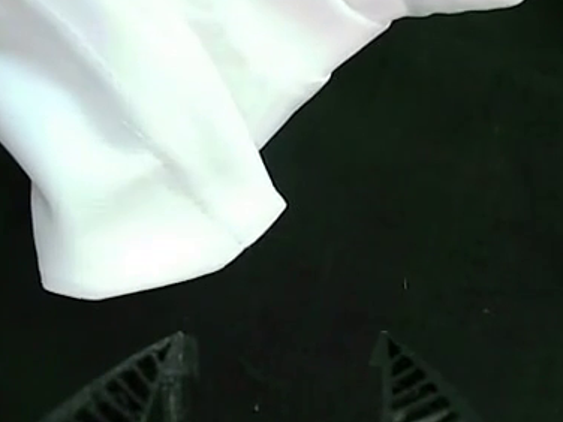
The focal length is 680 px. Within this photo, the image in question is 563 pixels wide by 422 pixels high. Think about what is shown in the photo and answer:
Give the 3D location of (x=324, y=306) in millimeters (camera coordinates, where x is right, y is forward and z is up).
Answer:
(12, 199, -28)

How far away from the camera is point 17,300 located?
7.21 inches

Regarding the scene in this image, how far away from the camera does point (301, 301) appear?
7.79 inches

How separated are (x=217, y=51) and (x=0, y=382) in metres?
0.109

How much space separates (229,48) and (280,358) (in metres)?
0.089

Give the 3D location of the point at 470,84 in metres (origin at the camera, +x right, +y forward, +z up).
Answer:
(0.054, 0.205, 0.036)

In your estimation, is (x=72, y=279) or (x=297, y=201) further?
(x=297, y=201)

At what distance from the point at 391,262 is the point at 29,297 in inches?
4.11

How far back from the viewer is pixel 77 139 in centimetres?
13.8

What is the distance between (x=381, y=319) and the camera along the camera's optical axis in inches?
7.97

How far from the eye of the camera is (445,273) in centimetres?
20.6

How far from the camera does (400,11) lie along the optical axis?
16.5 cm

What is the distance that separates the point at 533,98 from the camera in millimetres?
208

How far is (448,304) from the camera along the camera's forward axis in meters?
0.206

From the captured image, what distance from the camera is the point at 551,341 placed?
0.697 feet

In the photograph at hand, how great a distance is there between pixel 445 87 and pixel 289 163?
1.97 inches

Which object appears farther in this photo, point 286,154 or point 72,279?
point 286,154

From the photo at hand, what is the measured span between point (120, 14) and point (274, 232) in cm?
8.2

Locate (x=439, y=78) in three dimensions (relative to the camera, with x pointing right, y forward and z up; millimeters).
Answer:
(45, 203, 38)

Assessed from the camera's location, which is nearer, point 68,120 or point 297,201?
point 68,120
